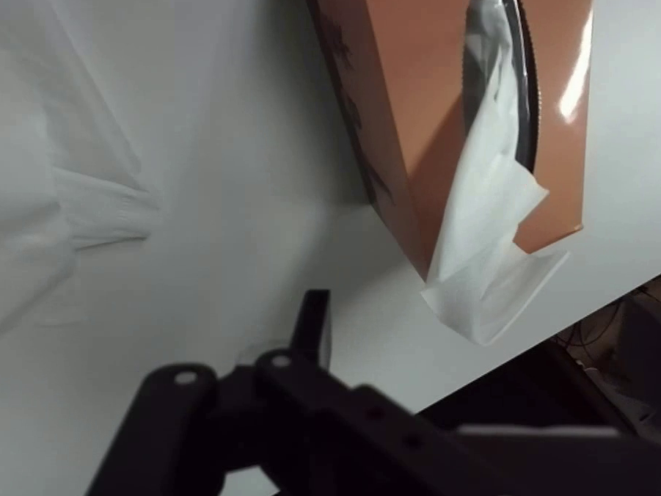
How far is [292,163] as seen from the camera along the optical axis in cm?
40.0

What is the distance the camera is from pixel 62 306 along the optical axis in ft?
1.352

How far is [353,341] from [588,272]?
29.3 centimetres

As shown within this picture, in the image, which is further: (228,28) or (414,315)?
(414,315)

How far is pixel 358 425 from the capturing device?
0.087 metres

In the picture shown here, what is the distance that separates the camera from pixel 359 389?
0.321ft

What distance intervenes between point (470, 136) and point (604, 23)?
0.863 ft

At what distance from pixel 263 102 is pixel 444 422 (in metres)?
0.567

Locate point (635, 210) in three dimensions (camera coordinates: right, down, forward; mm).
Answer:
(335, -42, 566)

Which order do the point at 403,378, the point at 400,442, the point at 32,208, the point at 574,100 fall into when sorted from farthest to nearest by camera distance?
the point at 403,378, the point at 32,208, the point at 574,100, the point at 400,442

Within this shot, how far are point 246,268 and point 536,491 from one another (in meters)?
0.383

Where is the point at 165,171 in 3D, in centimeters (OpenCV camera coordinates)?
(-11.0, -5.2, 37.4)

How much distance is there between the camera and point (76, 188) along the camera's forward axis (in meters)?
0.352

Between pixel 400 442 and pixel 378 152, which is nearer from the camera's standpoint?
pixel 400 442

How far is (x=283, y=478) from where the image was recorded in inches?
4.46

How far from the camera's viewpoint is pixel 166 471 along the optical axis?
8.5cm

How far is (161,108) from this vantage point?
349 millimetres

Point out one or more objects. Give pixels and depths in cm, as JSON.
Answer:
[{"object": "orange tissue box", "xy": [411, 81], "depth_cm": 25.2}, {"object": "white tissue", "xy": [480, 212], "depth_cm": 24.0}]
